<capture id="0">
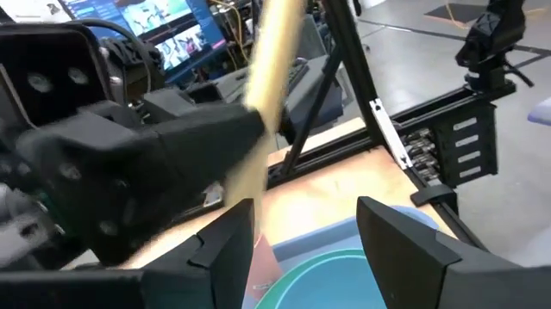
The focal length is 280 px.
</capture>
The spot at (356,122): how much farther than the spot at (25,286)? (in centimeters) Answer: Depth difference is 72.6 cm.
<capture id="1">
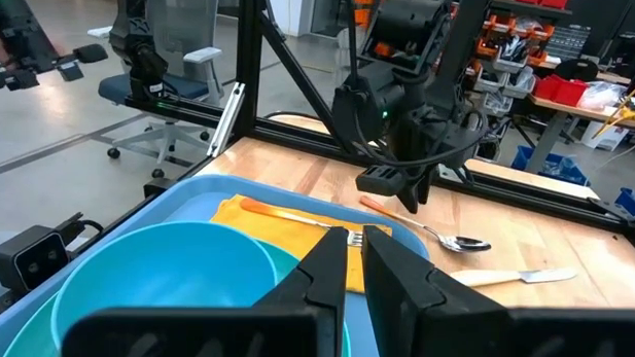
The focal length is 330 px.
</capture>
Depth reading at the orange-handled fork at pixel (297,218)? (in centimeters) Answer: Around 45.5 cm.
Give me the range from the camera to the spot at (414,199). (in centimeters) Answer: I'd estimate 45.7 cm.
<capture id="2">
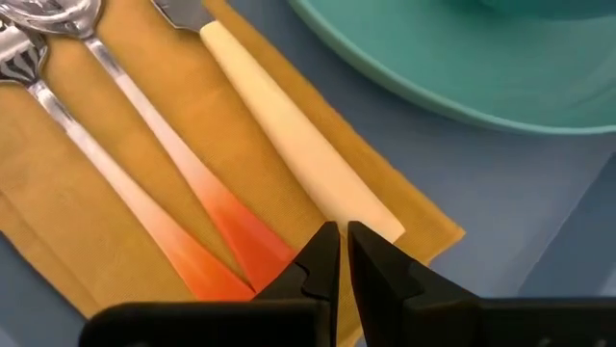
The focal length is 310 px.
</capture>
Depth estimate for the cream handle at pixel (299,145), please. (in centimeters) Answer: It's about 11.7 cm away.
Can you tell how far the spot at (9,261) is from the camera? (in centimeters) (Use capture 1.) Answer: 28.1 cm or so.
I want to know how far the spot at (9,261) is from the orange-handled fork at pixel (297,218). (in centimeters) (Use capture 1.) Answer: Roughly 29.4 cm in a straight line.
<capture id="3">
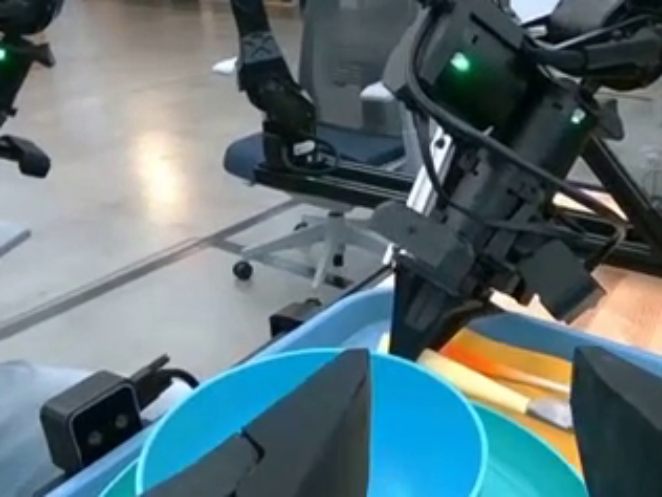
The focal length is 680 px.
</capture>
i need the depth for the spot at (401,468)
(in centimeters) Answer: About 33.9 cm from the camera.
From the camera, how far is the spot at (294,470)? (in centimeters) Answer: It's 6.6 cm away.
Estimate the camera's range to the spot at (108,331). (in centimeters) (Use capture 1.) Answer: Approximately 3.5 cm.
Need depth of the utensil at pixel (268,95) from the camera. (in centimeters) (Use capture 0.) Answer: It's roughly 11.4 cm from the lens.
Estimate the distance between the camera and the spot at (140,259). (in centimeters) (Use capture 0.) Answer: Somewhere near 65.6 cm.
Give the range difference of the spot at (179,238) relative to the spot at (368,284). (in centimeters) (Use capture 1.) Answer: The gap is 20.6 cm.
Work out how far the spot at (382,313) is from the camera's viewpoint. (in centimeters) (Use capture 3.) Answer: Somewhere near 54.0 cm.
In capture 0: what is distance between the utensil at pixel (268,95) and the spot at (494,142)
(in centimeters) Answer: Straight line: 68.8 cm.
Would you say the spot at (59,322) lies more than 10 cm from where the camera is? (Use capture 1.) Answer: Yep.
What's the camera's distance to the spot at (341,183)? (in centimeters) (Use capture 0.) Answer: 56.9 cm.
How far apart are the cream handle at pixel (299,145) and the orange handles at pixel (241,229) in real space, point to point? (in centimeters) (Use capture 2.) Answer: roughly 3.8 cm
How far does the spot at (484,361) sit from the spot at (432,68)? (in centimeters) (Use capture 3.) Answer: Just about 20.7 cm.
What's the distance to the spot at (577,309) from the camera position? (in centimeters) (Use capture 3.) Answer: That's 39.7 cm.
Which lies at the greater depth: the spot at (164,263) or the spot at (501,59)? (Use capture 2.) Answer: The spot at (501,59) is deeper.
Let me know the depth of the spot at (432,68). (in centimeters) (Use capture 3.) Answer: Maybe 38.9 cm.
